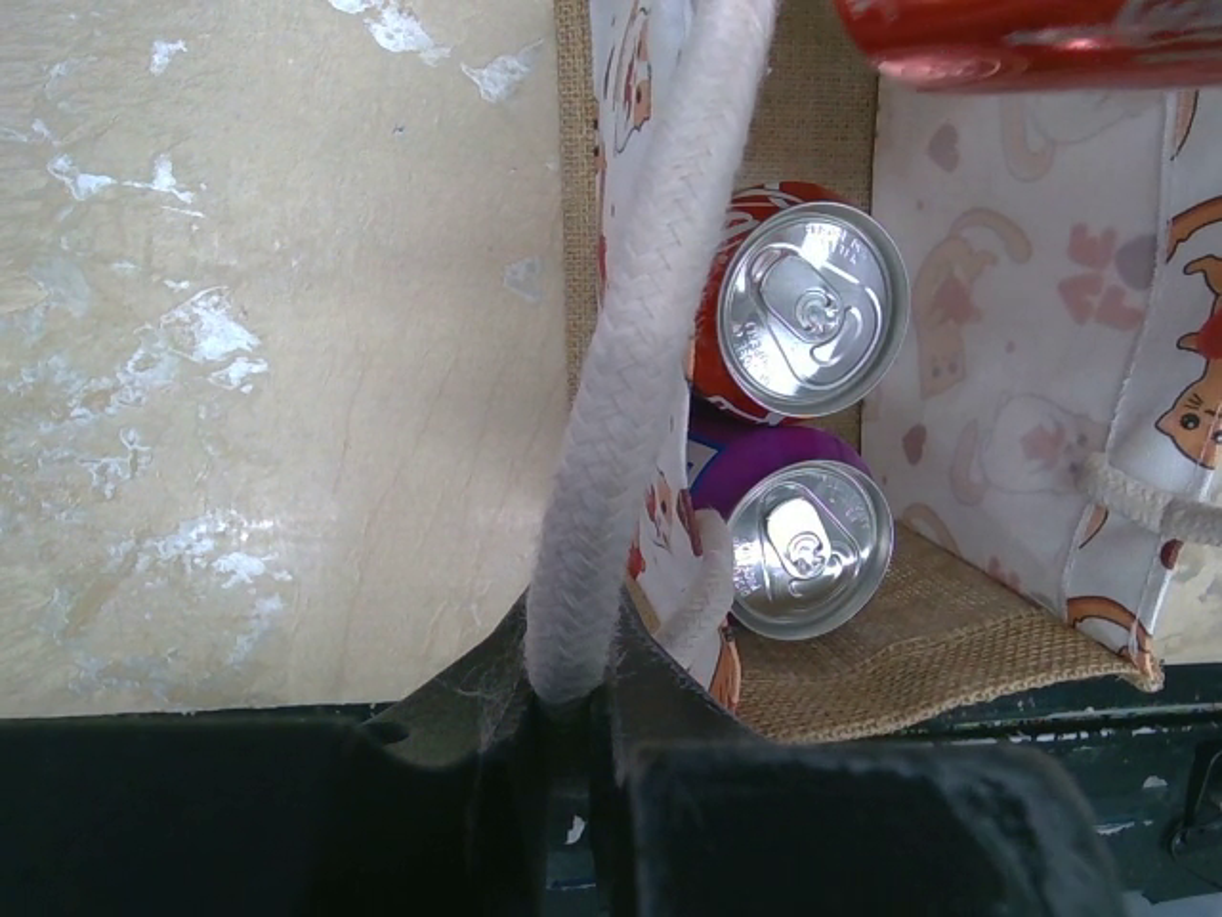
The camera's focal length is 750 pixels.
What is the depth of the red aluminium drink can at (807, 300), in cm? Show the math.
True size ~ 5.8 cm
Opposite edges: (770, 422), (838, 201)
Size in the image = sqrt((838 - 770)**2 + (422 - 201)**2) = 231 px
Depth = focal length * true size / size in the image = 750 * 5.8 / 231 = 18.8 cm
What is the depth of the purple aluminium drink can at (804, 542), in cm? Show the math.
True size ~ 6.2 cm
Opposite edges: (762, 428), (836, 627)
Size in the image = sqrt((836 - 762)**2 + (627 - 428)**2) = 212 px
Depth = focal length * true size / size in the image = 750 * 6.2 / 212 = 21.9 cm
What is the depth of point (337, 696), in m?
0.307
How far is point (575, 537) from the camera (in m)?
0.080
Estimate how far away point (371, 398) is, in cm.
28.0
